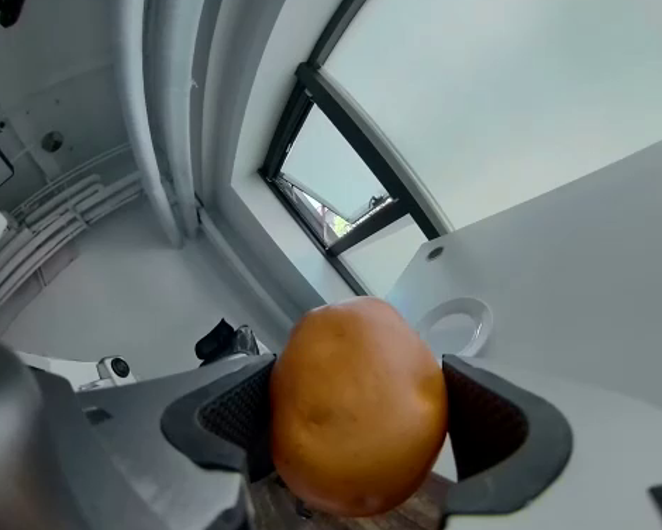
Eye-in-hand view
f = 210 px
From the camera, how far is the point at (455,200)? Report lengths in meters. Approx. 0.880 meters.
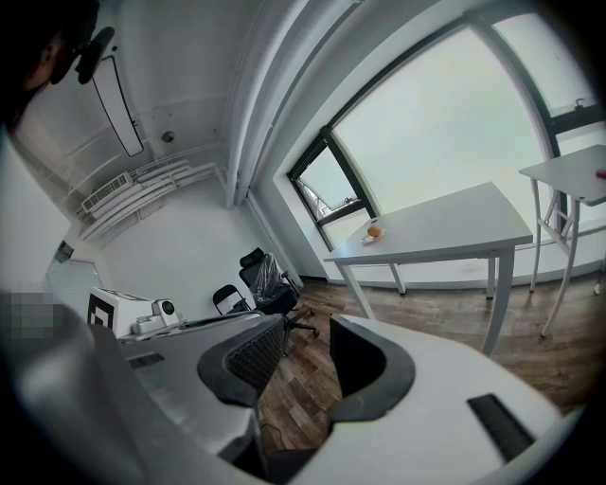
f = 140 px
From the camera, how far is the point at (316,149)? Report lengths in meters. Approx. 1.479 meters.
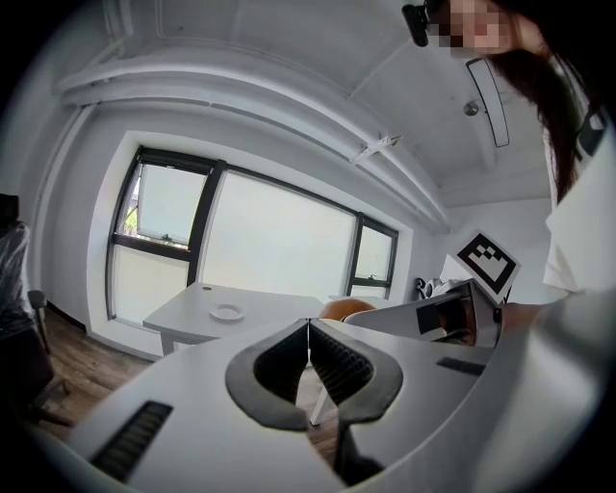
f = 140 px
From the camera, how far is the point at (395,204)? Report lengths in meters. Approx. 1.732 meters.
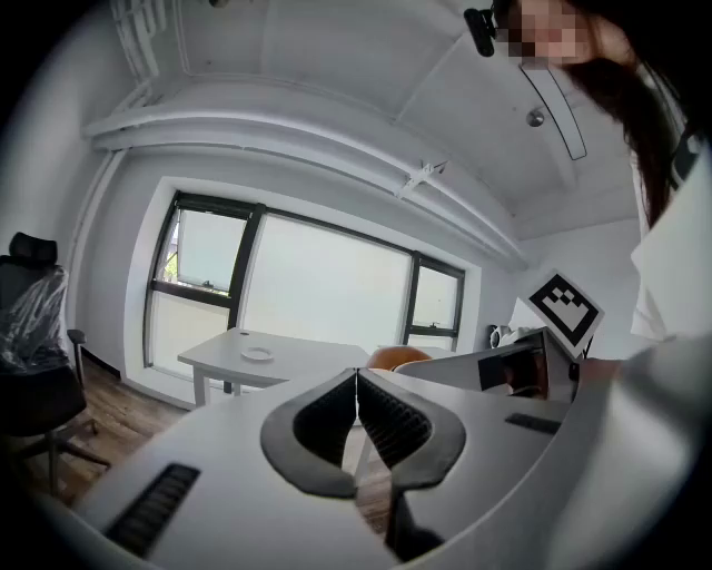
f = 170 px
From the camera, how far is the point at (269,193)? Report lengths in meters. Approx. 1.116 meters.
